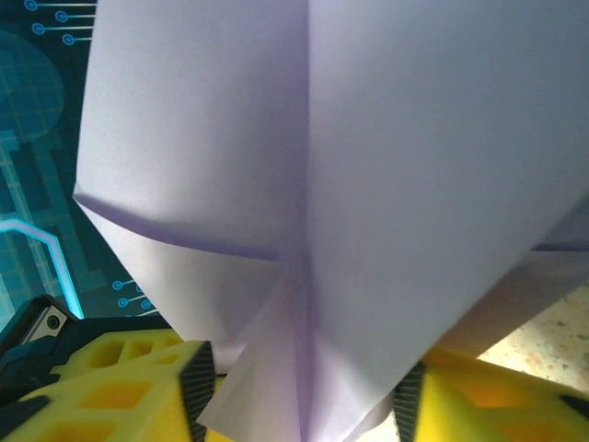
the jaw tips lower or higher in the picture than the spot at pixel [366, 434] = Higher
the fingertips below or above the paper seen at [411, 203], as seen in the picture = Below
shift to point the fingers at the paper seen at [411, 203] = Right by 2 centimeters and up by 5 centimeters
